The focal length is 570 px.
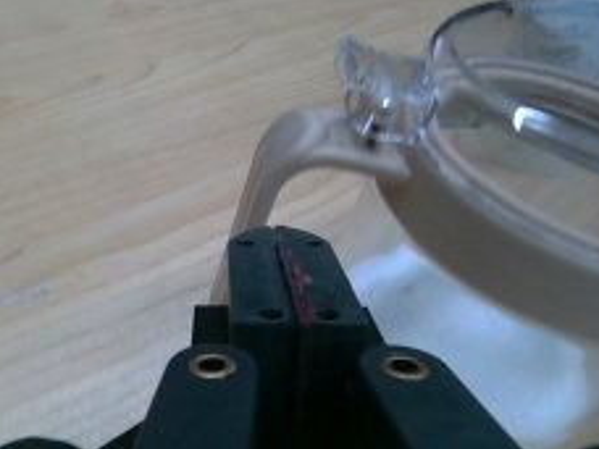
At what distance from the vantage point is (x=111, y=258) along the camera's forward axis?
0.20m

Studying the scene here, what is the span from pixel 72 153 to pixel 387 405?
205mm

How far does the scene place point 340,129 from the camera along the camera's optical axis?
118 millimetres

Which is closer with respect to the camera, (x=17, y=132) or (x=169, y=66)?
(x=17, y=132)

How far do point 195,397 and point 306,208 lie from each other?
184 mm

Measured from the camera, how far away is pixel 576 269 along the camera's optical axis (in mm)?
103

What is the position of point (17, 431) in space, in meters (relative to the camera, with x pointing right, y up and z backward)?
(-0.077, -0.057, -0.144)

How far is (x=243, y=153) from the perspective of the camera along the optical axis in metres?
0.26

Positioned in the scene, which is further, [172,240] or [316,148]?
[172,240]

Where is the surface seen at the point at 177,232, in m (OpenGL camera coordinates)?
(-0.047, -0.003, -0.215)

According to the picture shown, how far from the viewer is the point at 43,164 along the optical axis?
224 millimetres

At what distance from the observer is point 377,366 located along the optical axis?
0.243 ft

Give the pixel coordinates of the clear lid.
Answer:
[584, 74]

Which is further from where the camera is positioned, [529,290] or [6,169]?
[6,169]

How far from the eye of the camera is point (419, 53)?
39.2 centimetres

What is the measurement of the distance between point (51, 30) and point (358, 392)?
1.002 ft

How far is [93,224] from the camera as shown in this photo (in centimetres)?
20.7

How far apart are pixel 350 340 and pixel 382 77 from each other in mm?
57
